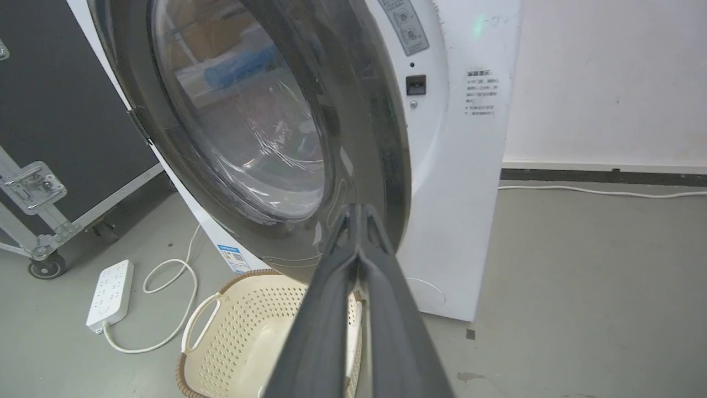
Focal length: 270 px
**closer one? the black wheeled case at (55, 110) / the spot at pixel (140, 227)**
The black wheeled case at (55, 110)

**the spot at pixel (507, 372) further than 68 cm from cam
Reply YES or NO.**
NO

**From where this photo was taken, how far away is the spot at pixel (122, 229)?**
110.7 cm

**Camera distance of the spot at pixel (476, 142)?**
30.5 cm

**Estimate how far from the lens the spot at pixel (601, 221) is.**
68.3 cm

